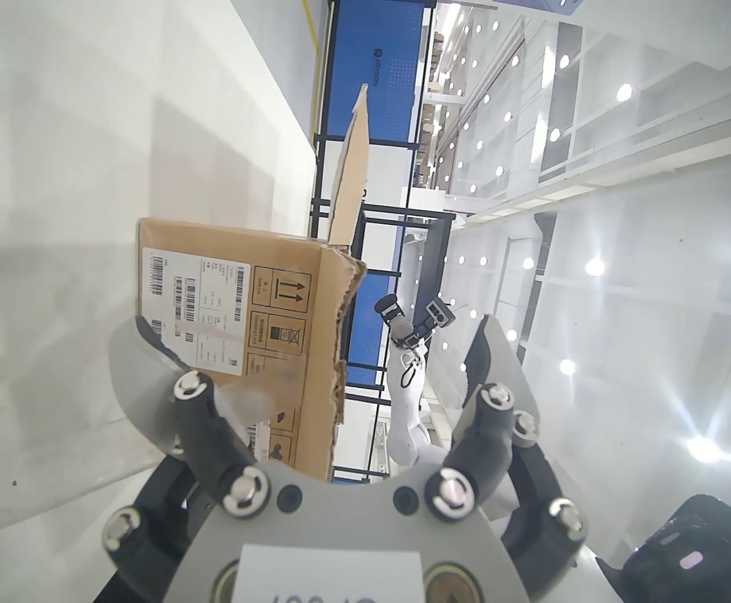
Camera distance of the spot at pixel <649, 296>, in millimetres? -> around 3233mm
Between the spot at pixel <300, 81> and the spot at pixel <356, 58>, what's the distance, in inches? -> around 39.1in
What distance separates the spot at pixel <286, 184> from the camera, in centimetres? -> around 58.5cm
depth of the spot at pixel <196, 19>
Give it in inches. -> around 9.3in
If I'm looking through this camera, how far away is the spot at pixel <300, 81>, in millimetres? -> around 2328mm
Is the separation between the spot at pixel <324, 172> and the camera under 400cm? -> yes
